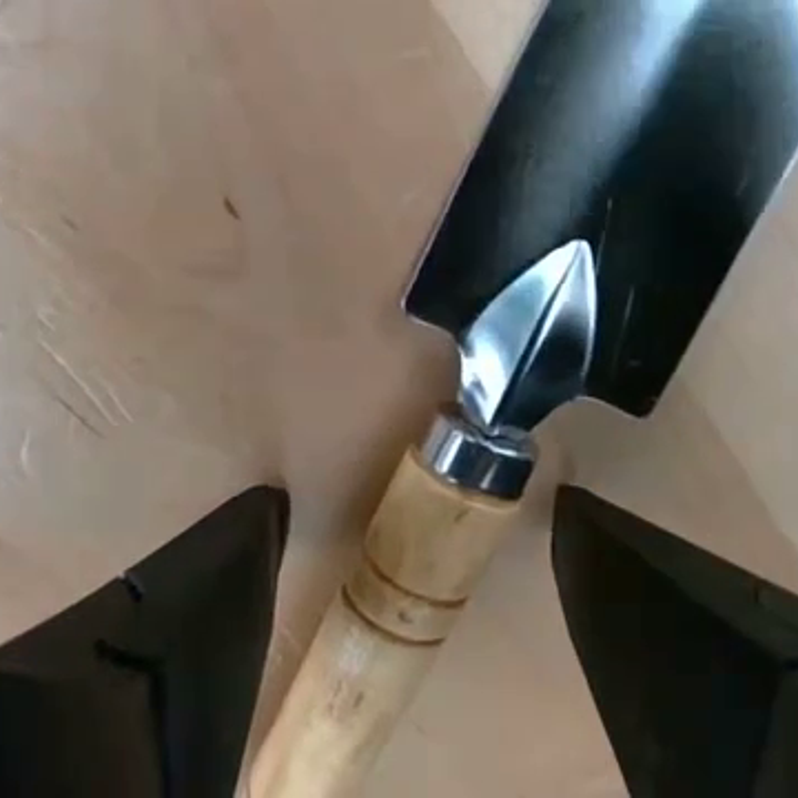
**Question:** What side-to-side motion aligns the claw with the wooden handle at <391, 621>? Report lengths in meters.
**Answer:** 0.006 m to the left, approximately.

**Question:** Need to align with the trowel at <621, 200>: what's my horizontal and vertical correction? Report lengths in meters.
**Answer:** Translate 0.019 m to the right and 0.048 m up.

